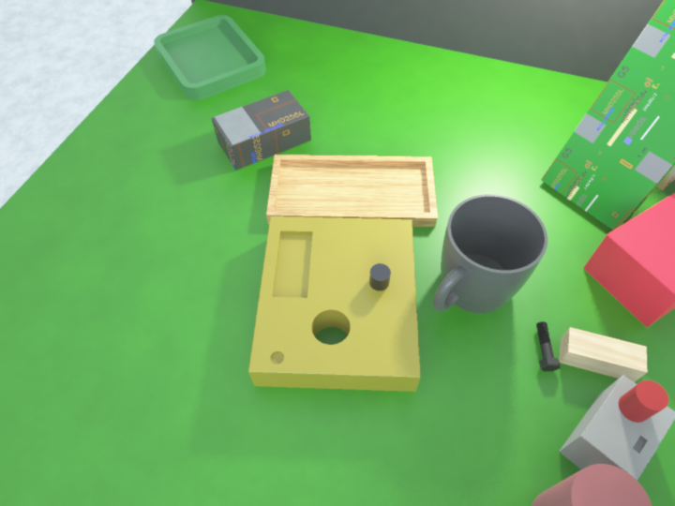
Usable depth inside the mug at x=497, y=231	8.3 cm
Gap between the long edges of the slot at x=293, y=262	3.2 cm
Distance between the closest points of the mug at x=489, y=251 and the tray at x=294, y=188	4.0 cm
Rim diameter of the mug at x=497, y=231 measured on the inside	8.0 cm
